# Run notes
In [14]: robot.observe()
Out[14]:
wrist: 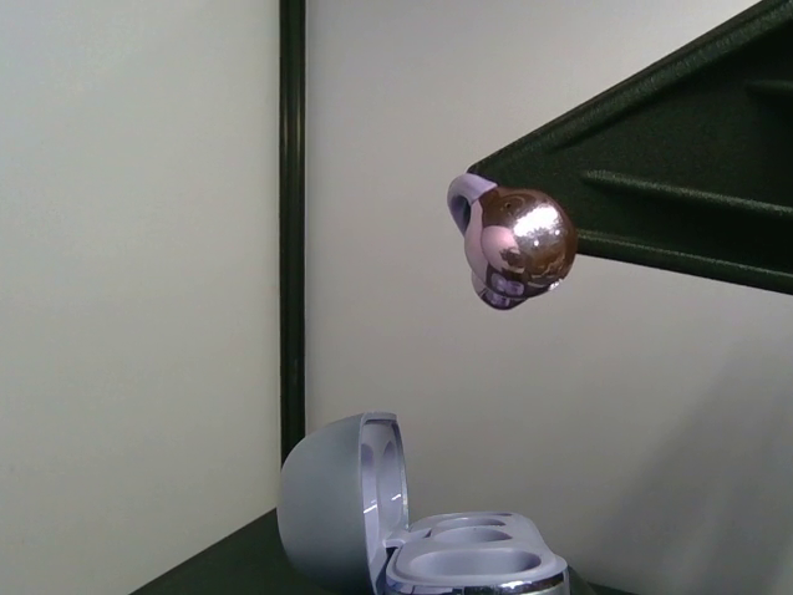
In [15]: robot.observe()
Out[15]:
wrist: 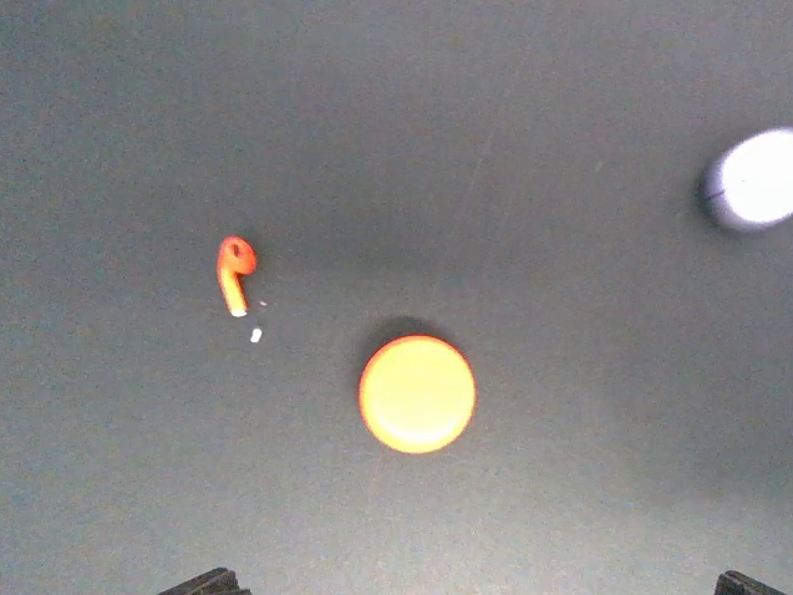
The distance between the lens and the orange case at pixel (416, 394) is twenty-three centimetres.
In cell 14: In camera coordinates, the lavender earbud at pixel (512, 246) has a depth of nine centimetres.
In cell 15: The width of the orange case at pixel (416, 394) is five centimetres.
